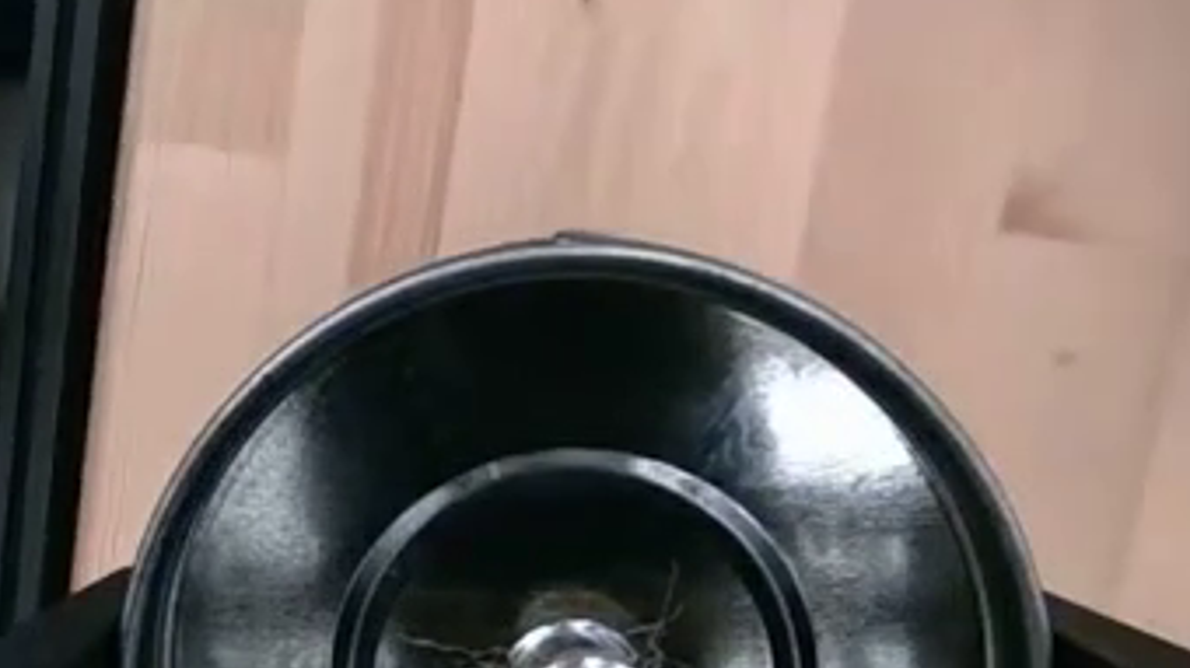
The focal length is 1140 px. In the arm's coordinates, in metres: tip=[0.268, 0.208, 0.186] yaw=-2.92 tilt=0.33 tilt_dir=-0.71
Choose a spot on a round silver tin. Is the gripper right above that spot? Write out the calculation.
Round silver tin: at (575, 508)
Going straight down, the gripper lands at: (579, 625)
Gap right in the image ≈ 0.001 m
Gap up in the image ≈ 0.014 m
Image right, in the arm's axes = (cos(yaw), sin(yaw)) = (cos(-2.92), sin(-2.92)) = (-0.976, -0.220)
Image up, in the arm's axes = (-sin(yaw), cos(yaw)) = (0.220, -0.976)
Move = gap right × image right + gap up × image up = 0.001 × (-0.976, -0.220) + 0.014 × (0.220, -0.976) = (0.002, -0.014) m
New position = tip + move = (0.268, 0.208) + (0.002, -0.014) = (0.270, 0.194) m
Length of the move = √(0.002² + (-0.014)²) = 0.014 m
Lined up (within 0.02 m)? 0.014 < 0.02, so yes
